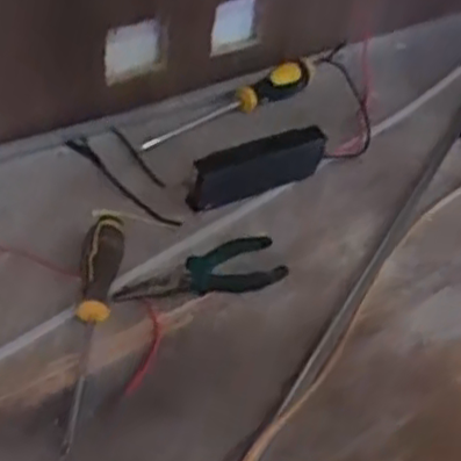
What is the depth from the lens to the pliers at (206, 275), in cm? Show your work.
Opposite edges: (109, 298), (288, 268)
True size across the line of sight ≈ 15.8 cm
Apparent size = √((288 − 109)² + (298 − 268)²) = 181 px
Focal length ≈ 760 px
Depth = focal length × true size ÷ apparent size = 760 × 15.8 ÷ 181 = 66.3 cm
